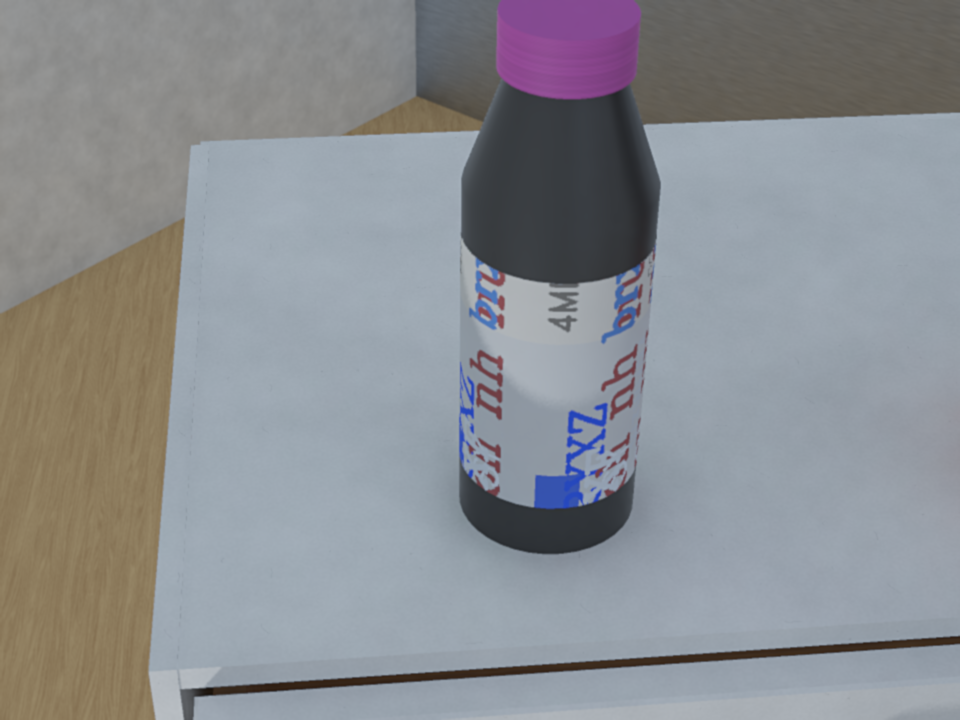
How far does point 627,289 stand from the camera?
14.24 inches

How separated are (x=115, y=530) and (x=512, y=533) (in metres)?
2.442

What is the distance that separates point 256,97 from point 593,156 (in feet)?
11.030

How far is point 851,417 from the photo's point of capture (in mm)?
447

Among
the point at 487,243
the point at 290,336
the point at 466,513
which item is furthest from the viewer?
the point at 290,336

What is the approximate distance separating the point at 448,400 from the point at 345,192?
0.120 m

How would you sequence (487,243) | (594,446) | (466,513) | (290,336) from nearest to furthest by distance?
(487,243), (594,446), (466,513), (290,336)

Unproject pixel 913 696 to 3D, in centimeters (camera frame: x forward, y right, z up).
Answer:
(38.1, 10.1, -7.9)

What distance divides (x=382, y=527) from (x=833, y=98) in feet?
9.977

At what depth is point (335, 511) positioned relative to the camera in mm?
412

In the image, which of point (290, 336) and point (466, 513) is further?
point (290, 336)

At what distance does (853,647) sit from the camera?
54.2cm

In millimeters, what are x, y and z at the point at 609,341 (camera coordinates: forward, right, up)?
(367, 29, 4)

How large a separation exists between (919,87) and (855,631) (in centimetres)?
294.5

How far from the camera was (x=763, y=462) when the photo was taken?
431 millimetres

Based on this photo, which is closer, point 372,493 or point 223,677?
point 223,677

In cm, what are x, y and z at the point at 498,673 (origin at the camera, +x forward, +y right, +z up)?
(53.1, 0.6, -10.2)

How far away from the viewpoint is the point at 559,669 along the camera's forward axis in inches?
20.97

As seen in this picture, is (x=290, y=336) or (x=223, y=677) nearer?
(x=223, y=677)

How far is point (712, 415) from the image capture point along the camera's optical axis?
44.7 cm

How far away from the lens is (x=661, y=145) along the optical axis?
0.573 meters

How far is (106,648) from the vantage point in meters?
2.526

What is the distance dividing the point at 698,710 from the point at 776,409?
0.104m
